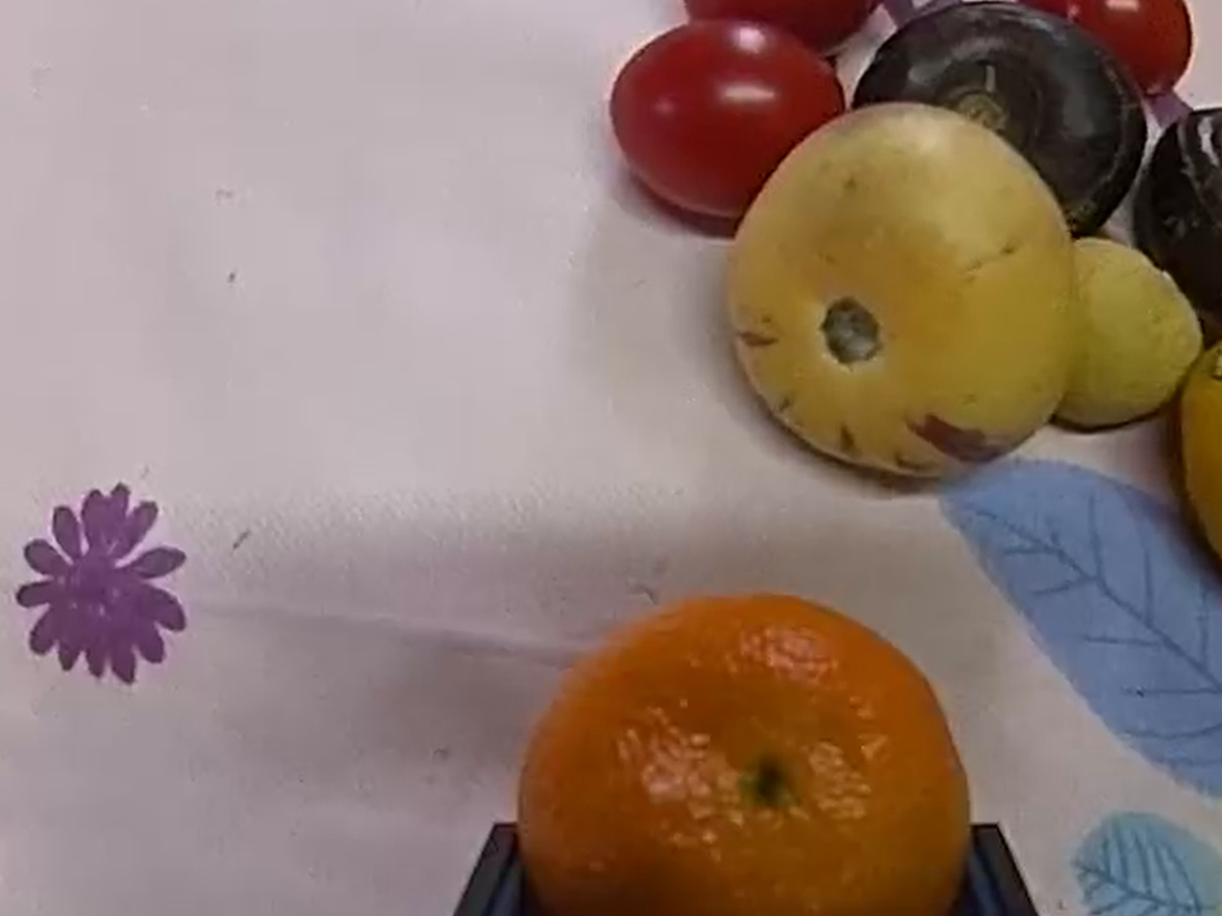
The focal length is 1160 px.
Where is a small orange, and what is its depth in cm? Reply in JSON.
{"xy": [746, 814], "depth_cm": 9.8}
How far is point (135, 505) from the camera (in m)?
0.141
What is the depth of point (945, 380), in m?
0.129
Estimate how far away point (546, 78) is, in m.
0.168
